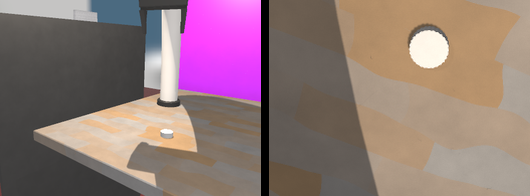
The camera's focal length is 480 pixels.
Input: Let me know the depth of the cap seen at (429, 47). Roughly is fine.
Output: The camera sees the cap seen at (429, 47) at a depth of 40cm.
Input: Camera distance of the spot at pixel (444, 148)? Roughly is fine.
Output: From the lens, the spot at pixel (444, 148) is about 45cm away.
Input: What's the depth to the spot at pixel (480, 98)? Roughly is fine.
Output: In this image, the depth of the spot at pixel (480, 98) is roughly 42cm.
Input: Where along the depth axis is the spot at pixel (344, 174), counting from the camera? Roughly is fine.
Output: The picture puts the spot at pixel (344, 174) at a depth of 47cm.
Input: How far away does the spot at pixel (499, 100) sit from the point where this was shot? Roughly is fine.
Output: From the look of it, the spot at pixel (499, 100) is 42cm from the camera.
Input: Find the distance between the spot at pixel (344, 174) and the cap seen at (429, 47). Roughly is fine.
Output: In the real scene, the spot at pixel (344, 174) and the cap seen at (429, 47) are separated by 16cm, point to point.
